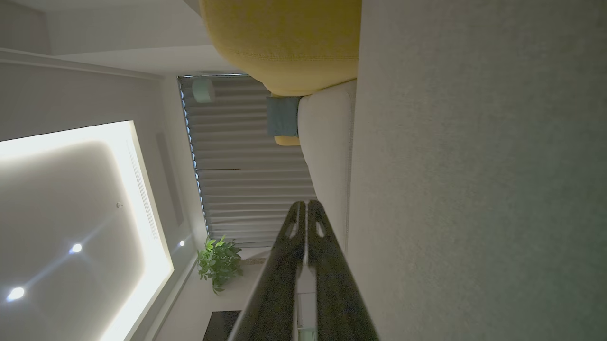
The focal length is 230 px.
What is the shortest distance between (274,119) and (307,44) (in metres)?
2.390

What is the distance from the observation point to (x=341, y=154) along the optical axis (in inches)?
25.51

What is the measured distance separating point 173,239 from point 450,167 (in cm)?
428.6

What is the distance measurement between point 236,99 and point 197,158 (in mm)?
1151

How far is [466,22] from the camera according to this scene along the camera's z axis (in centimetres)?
13.5

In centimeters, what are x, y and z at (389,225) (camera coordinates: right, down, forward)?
(9.1, 3.8, 24.9)

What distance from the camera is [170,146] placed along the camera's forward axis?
12.068ft

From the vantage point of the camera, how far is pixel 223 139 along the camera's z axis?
3.738m

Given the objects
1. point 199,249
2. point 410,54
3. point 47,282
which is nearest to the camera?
point 410,54

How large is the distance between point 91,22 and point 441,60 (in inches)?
91.47

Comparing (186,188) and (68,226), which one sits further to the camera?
(186,188)

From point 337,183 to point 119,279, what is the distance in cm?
318.8

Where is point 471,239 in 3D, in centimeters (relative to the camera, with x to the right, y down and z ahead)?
(10.5, 3.1, 14.4)

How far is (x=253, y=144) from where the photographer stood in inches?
149.03

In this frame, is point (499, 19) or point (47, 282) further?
point (47, 282)

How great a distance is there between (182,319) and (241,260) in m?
1.093

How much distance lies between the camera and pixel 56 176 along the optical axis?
76.40 inches

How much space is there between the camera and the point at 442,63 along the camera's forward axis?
15.9 centimetres

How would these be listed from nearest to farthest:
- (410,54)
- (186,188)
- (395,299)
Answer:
(410,54), (395,299), (186,188)

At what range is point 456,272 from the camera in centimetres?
15.8

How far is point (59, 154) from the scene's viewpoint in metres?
1.962

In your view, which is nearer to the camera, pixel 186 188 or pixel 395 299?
pixel 395 299

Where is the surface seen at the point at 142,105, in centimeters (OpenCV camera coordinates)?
(-211.2, -110.5, 301.2)
